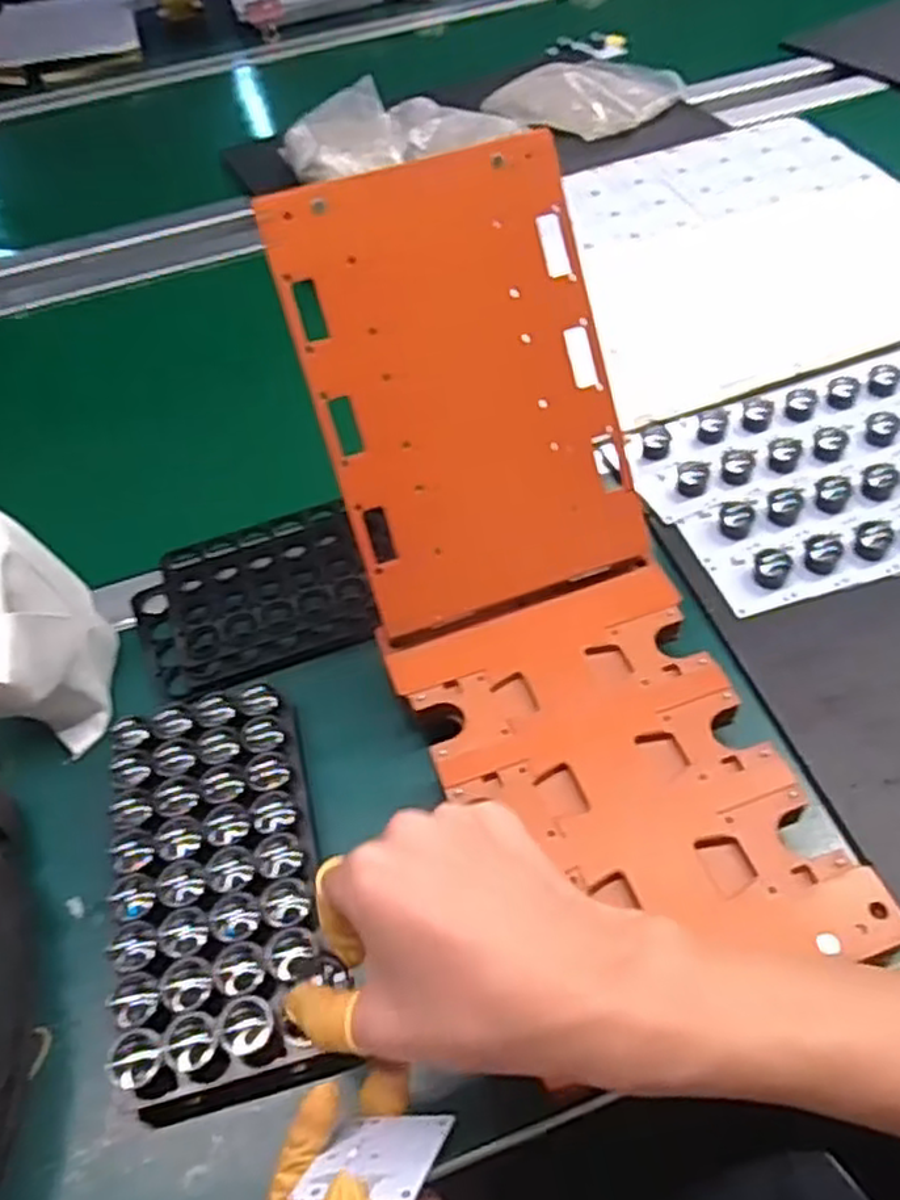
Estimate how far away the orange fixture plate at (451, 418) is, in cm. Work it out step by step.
Edge pixels: (400, 167), (525, 602)
Real size ≈ 24.6 cm
Size in pixels = √((525 − 400)² + (602 − 167)²) = 453 px
Focal length ≈ 850 px
Depth = focal length × real size ÷ size in pixels = 850 × 24.6 ÷ 453 = 46.2 cm
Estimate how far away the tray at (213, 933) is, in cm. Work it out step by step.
Edge pixels: (165, 708), (241, 1103)
Real size ≈ 19.7 cm
Size in pixels = √((241 − 165)² + (1103 − 708)²) = 402 px
Depth = focal length × real size ÷ size in pixels = 850 × 19.7 ÷ 402 = 41.7 cm
